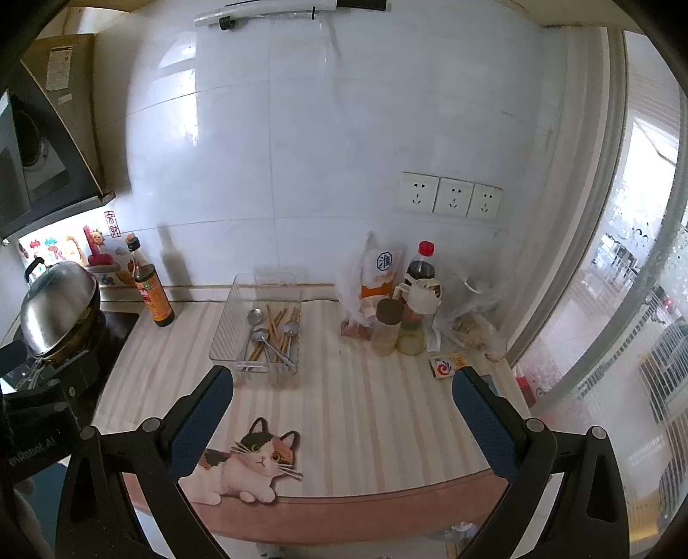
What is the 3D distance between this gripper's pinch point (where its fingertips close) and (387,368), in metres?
0.421

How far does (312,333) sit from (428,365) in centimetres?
26.5

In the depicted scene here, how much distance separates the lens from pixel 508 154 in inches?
17.41

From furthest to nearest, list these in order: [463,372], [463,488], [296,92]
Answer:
[296,92], [463,488], [463,372]

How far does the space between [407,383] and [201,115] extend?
26.05 inches

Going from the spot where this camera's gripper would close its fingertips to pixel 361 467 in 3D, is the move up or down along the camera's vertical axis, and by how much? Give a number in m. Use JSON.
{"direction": "down", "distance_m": 0.251}

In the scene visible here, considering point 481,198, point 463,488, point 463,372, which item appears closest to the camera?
point 463,372

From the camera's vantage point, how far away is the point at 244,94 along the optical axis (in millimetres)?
355

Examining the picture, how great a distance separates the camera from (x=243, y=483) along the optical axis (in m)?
0.321

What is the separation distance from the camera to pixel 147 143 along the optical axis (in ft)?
1.221

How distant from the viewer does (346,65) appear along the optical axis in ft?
1.106

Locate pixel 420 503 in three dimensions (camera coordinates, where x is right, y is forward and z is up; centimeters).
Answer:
(12.4, 30.8, -33.9)

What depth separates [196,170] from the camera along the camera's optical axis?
0.437 metres

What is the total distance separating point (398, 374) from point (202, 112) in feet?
2.129

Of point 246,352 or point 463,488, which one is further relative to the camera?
point 246,352

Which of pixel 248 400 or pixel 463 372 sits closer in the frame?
pixel 463 372

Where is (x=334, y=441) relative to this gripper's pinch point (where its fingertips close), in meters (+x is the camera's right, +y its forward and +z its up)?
(-0.016, 0.268, -0.219)

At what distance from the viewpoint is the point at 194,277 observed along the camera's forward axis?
609 millimetres

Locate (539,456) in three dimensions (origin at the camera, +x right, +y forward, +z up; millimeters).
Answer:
(56, 48, -47)

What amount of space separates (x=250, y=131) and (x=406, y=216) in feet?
1.203

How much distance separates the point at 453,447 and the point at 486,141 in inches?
23.74

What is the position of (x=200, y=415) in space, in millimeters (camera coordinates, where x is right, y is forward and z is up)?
(-51, 77, -44)

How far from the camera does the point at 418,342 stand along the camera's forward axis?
0.543 m

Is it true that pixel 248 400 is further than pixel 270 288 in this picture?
No

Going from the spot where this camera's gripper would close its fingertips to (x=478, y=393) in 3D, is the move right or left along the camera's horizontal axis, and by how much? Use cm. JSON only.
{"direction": "right", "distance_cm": 5.0}

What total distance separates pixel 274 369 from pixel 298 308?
0.237 m

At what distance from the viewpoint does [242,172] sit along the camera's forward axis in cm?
45.5
